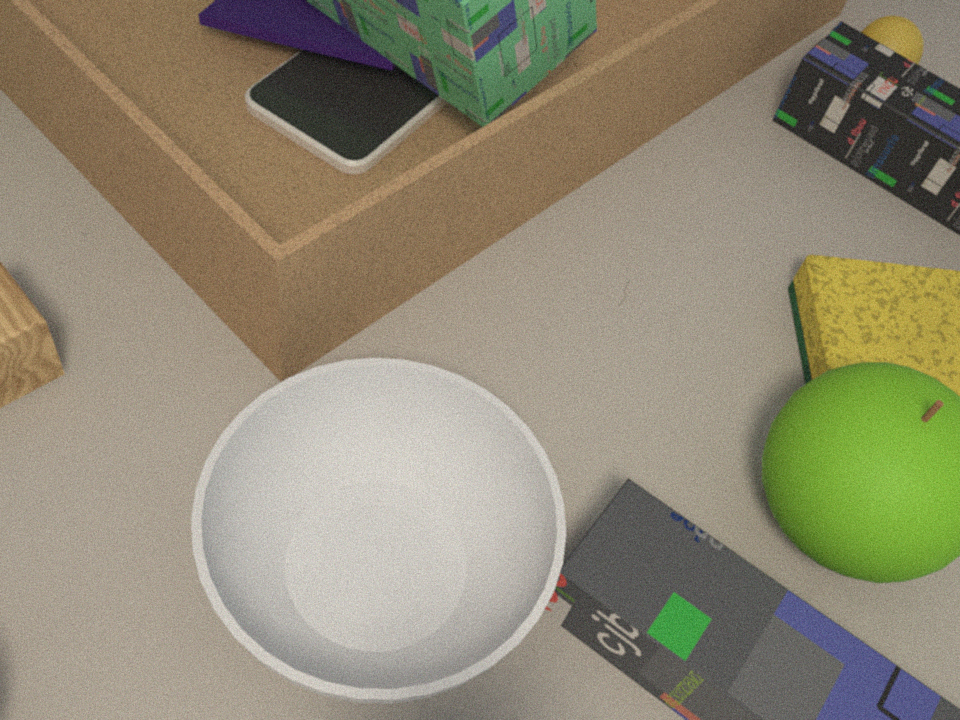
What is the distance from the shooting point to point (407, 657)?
13.45 inches

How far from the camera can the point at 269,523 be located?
35.9 cm

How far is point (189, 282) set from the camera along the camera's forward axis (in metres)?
0.422

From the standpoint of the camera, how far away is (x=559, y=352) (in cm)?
43.1

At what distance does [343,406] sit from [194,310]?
90mm

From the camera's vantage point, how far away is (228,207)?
13.92 inches

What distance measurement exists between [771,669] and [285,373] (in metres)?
0.206

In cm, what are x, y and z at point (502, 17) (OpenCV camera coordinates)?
(0.9, -13.3, 40.0)

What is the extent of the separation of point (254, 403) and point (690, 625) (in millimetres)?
161

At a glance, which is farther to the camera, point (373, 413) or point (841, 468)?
point (373, 413)

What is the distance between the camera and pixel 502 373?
42.1 cm

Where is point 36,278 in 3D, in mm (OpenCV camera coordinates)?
(-179, -33, 417)

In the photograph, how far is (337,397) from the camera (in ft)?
1.204

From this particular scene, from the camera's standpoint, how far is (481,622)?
1.134 feet

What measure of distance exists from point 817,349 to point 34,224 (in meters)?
0.331

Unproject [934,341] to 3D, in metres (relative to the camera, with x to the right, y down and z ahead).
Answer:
(0.190, -0.008, 0.430)

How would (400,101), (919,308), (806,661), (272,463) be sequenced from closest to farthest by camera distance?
(806,661), (272,463), (919,308), (400,101)

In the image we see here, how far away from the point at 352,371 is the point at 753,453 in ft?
0.551

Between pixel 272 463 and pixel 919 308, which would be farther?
pixel 919 308

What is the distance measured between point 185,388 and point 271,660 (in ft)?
0.446

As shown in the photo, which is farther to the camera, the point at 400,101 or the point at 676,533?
the point at 400,101

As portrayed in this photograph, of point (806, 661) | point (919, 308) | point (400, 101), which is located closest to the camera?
point (806, 661)

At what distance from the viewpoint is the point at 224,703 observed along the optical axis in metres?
0.334
